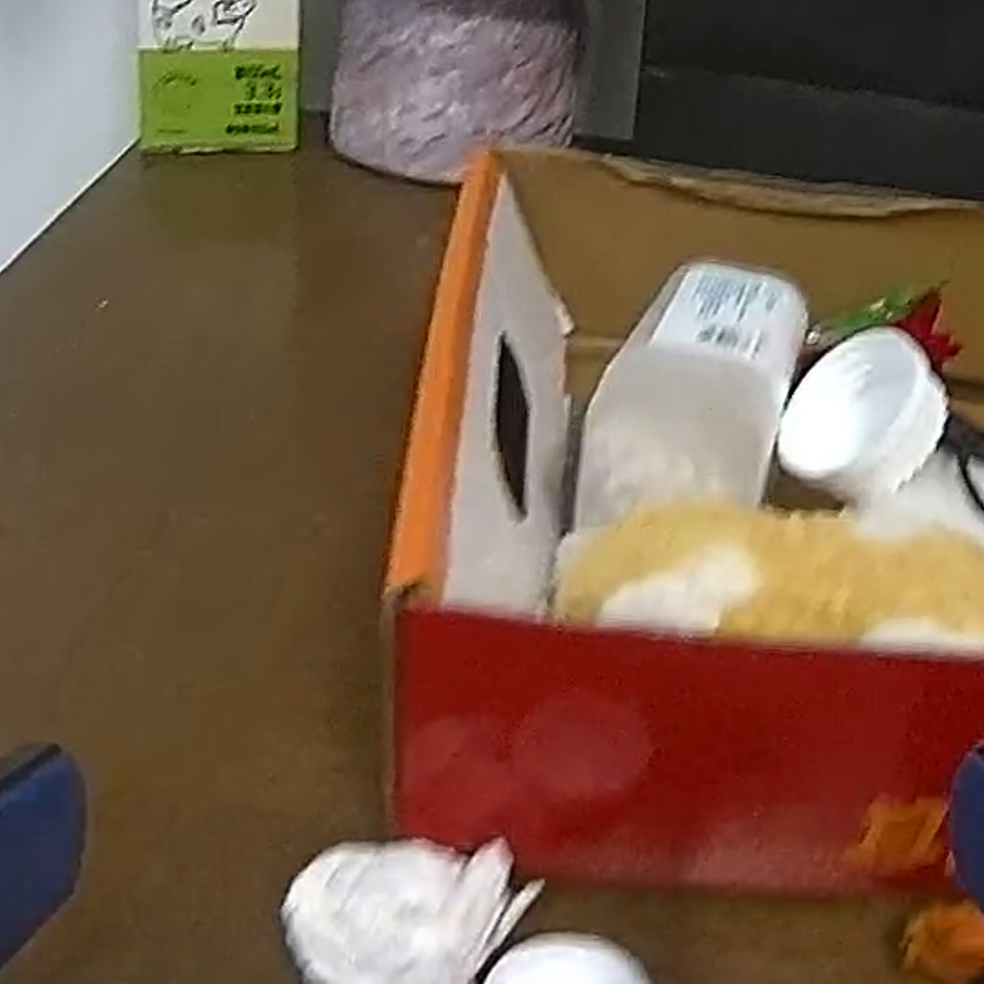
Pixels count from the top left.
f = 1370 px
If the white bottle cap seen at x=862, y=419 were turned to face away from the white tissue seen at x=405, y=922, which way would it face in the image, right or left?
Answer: right
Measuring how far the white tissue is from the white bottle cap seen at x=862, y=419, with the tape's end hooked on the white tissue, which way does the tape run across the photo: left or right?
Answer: right
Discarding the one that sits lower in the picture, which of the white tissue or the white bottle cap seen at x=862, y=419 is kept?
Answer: the white bottle cap
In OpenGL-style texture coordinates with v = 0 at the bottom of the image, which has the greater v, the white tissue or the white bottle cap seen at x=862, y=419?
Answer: the white bottle cap
